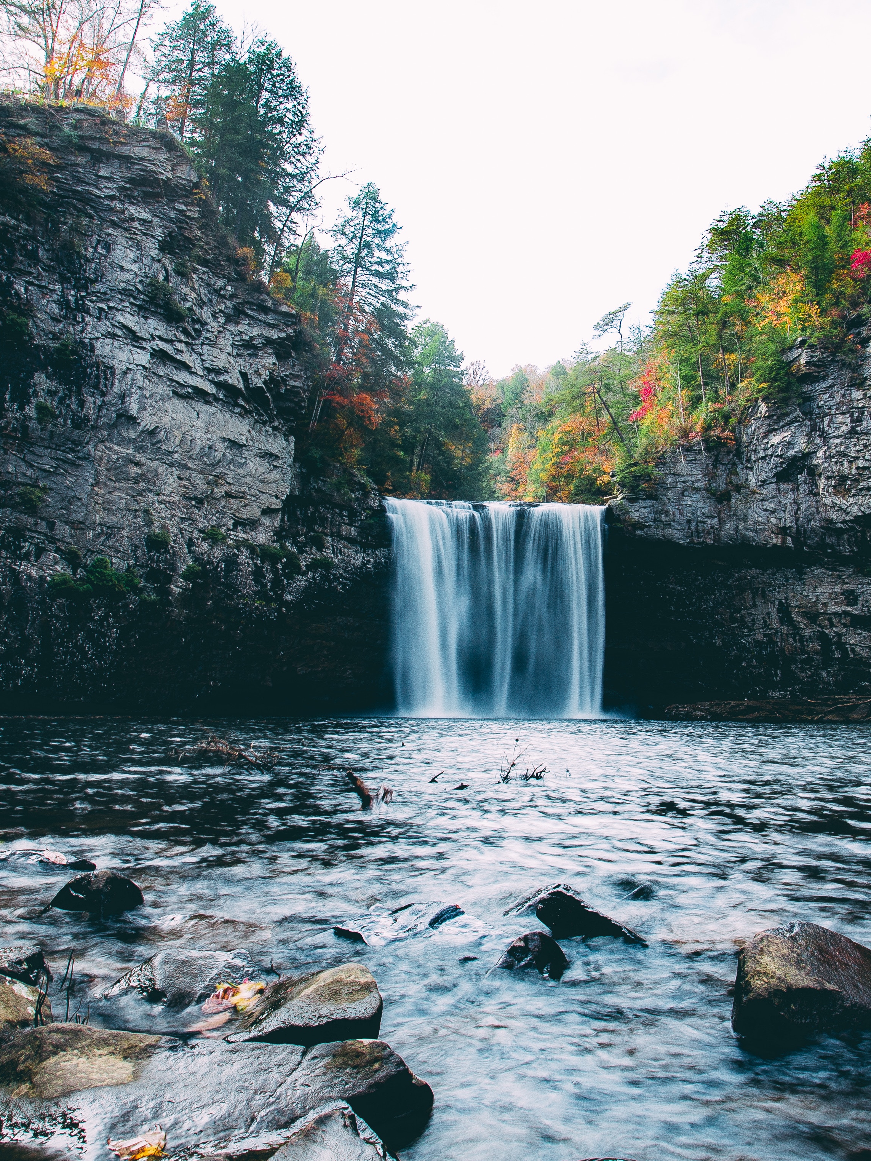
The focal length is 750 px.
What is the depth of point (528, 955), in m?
4.023
